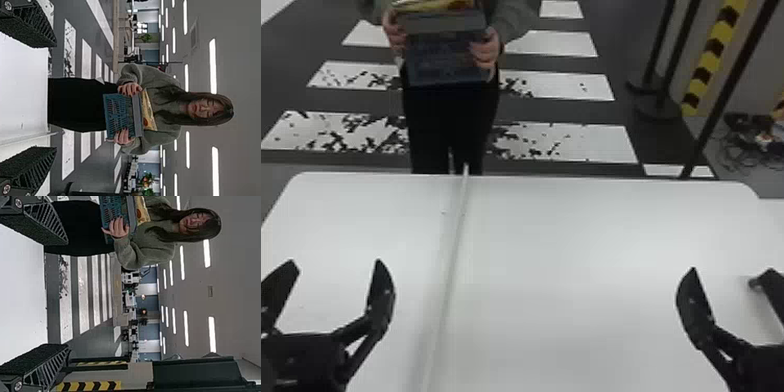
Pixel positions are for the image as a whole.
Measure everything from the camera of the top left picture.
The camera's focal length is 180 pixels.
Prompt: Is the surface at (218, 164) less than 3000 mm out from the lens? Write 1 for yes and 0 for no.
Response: 0

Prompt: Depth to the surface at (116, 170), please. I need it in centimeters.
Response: 735.3 cm

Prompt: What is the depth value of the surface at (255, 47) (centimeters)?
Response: 261.1 cm

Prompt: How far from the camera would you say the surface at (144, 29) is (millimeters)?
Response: 11798 mm

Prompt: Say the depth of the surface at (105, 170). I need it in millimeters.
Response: 5108 mm

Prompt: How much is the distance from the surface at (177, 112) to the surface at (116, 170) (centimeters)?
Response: 697.6 cm

